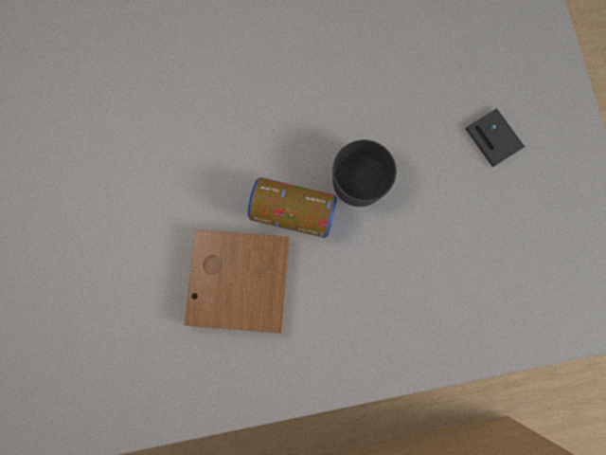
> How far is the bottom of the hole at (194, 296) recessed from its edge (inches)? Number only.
0.7
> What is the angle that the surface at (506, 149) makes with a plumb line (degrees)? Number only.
90
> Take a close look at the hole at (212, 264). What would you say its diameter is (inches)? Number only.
1.2
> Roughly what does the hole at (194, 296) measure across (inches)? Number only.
0.4
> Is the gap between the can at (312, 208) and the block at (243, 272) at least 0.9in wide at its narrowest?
No.
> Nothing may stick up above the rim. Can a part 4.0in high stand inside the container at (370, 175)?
No.
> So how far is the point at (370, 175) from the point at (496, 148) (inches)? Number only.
8.0
